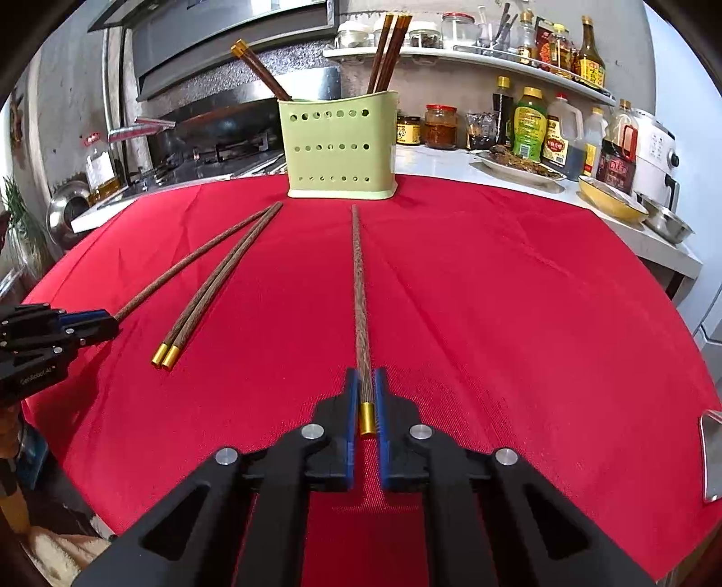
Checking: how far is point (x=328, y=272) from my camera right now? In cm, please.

21

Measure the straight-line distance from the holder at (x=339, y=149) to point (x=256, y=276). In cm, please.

19

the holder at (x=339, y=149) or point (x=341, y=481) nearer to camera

point (x=341, y=481)

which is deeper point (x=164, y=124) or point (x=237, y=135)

point (x=237, y=135)

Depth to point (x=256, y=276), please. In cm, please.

21

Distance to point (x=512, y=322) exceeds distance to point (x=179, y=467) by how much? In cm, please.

7

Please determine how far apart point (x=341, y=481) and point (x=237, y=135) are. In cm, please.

76

